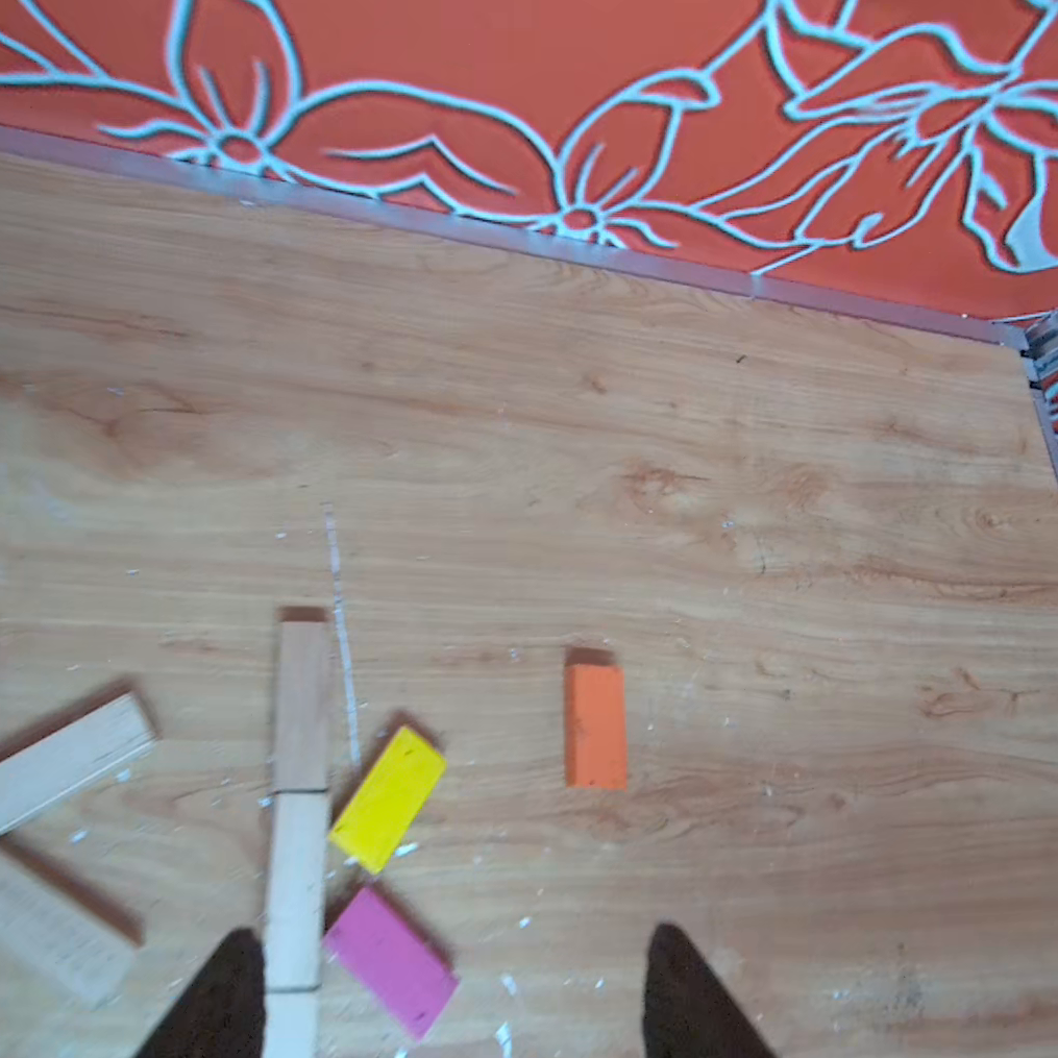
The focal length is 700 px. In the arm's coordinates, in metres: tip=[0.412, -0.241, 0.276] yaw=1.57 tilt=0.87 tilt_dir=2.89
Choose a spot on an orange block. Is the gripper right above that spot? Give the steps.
Orange block: pixel (597, 720)
Going straight down, the gripper lands at: (298, 885)
Gap right in the picture ≈ 0.152 m
Gap up in the picture ≈ 0.075 m
Picture right, in the arm's axes = (cos(yaw), sin(yaw)) = (cos(1.57), sin(1.57)) = (0.001, 1.000)
Picture up, in the arm's axes = (-sin(yaw), cos(yaw)) = (-1.000, 0.001)
Move = gap right × picture right + gap up × picture up = 0.152 × (0.001, 1.000) + 0.075 × (-1.000, 0.001) = (-0.075, 0.152) m
New position = tip + move = (0.412, -0.241) + (-0.075, 0.152) = (0.337, -0.089) m
Length of the move = √((-0.075)² + 0.152²) = 0.169 m
Lined up (within 0.02 m)? 0.169 ≥ 0.02, so no
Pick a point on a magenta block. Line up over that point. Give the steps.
Magenta block: pixel (374, 945)
Going straight down, the gripper lands at: (298, 885)
Gap right in the picture ≈ 0.035 m
Gap up in the picture ≈ -0.024 m
Picture right, in the arm's axes = (cos(yaw), sin(yaw)) = (cos(1.57), sin(1.57)) = (0.001, 1.000)
Picture up, in the arm's axes = (-sin(yaw), cos(yaw)) = (-1.000, 0.001)
Move = gap right × picture right + gap up × picture up = 0.035 × (0.001, 1.000) + (-0.024) × (-1.000, 0.001) = (0.024, 0.035) m
New position = tip + move = (0.412, -0.241) + (0.024, 0.035) = (0.436, -0.206) m
Length of the move = √(0.024² + 0.035²) = 0.042 m
Lined up to begin with (within 0.02 m)? 0.042 ≥ 0.02, so no
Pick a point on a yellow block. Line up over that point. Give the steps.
Yellow block: pixel (368, 833)
Going straight down, the gripper lands at: (298, 885)
Gap right in the picture ≈ 0.030 m
Gap up in the picture ≈ 0.021 m
Picture right, in the arm's axes = (cos(yaw), sin(yaw)) = (cos(1.57), sin(1.57)) = (0.001, 1.000)
Picture up, in the arm's axes = (-sin(yaw), cos(yaw)) = (-1.000, 0.001)
Move = gap right × picture right + gap up × picture up = 0.030 × (0.001, 1.000) + 0.021 × (-1.000, 0.001) = (-0.021, 0.030) m
New position = tip + move = (0.412, -0.241) + (-0.021, 0.030) = (0.391, -0.211) m
Length of the move = √((-0.021)² + 0.030²) = 0.037 m
Lined up to begin with (within 0.02 m)? 0.037 ≥ 0.02, so no
